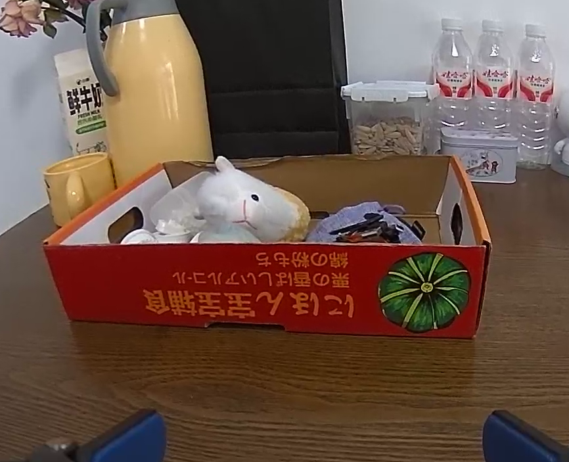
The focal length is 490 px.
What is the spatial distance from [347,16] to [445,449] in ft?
2.199

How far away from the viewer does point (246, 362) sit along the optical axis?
1.022 ft

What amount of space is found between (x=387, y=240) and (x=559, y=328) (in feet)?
0.475

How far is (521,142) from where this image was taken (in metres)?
0.664

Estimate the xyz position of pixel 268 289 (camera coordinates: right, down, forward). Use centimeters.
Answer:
(-1.1, 3.9, 32.4)

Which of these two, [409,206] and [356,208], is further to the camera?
[409,206]

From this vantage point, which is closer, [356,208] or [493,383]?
[493,383]

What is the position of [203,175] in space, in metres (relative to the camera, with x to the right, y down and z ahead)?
(-0.085, -0.058, 0.506)

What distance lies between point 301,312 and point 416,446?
0.416 ft

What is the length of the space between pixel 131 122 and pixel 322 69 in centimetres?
26.3

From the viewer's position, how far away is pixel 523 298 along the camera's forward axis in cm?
34.9

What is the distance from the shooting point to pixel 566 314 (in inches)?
12.71

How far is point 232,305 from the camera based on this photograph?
33.7cm

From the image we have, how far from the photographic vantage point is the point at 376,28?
714 millimetres

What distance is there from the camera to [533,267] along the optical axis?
1.297ft

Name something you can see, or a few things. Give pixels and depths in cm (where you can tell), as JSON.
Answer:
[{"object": "white plush lamb", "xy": [246, 205], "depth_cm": 35.8}, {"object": "purple cloth", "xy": [359, 217]}]

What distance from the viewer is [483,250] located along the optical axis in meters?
0.280

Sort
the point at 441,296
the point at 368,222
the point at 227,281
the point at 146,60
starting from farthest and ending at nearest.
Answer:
1. the point at 146,60
2. the point at 368,222
3. the point at 227,281
4. the point at 441,296
